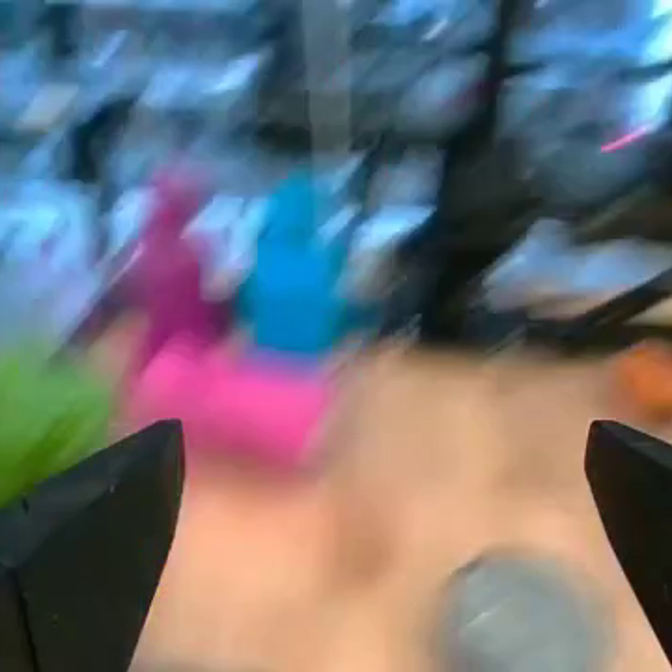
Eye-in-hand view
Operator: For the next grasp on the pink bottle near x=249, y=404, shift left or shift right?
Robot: Left, I think.
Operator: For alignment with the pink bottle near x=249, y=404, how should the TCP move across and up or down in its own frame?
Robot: The gripper should go 6.6 centimeters to the left and 14.3 centimeters down.
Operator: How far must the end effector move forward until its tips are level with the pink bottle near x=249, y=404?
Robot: 30.9 centimeters along the approach axis.
